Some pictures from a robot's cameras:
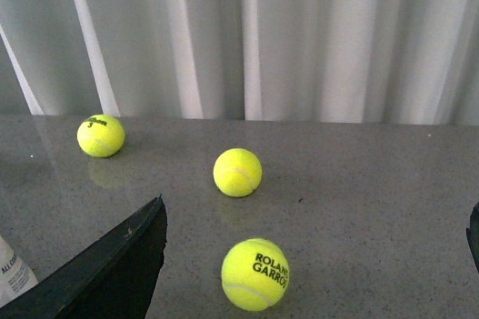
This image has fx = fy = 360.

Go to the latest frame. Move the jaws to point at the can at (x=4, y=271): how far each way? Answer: Left 24.6cm, down 19.0cm.
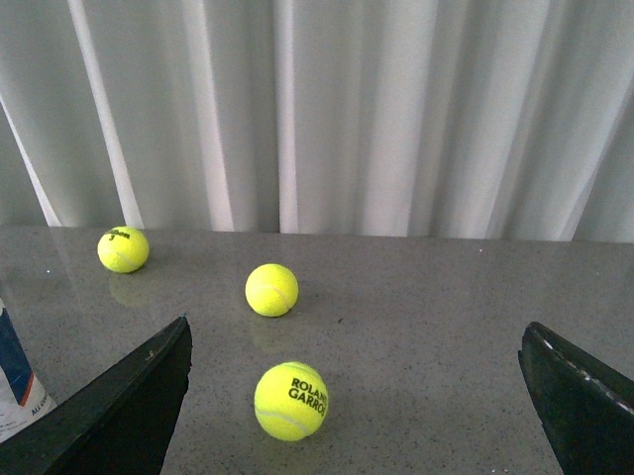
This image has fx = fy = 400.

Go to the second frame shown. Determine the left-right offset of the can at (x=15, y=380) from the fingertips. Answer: Left 24.6cm.
